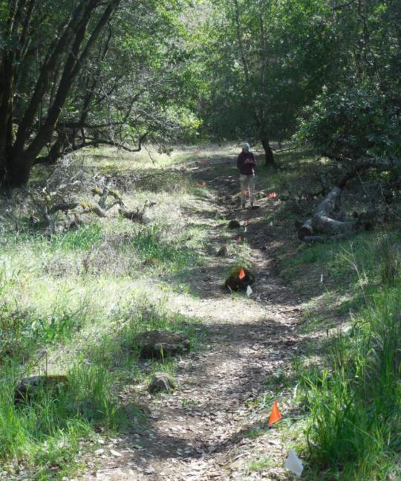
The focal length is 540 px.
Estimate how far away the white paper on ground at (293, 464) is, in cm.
332.8
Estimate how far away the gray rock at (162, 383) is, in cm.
511.7
